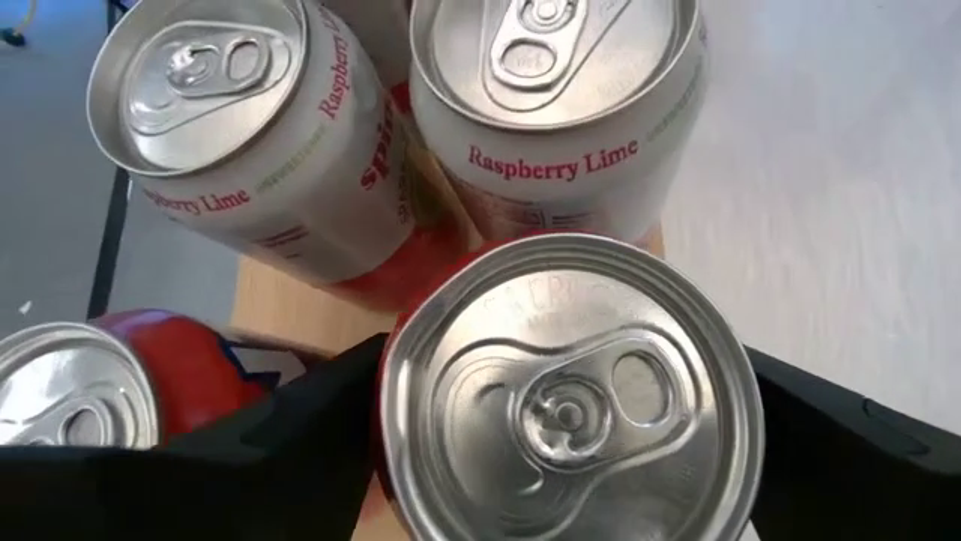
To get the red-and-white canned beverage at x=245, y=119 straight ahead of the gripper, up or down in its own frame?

Up

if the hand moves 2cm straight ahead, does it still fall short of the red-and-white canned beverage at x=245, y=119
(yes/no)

No

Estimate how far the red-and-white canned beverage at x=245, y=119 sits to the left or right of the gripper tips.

6.0cm to the left

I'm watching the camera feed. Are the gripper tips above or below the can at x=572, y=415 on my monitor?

Above

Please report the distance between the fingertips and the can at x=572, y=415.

About 3.9cm

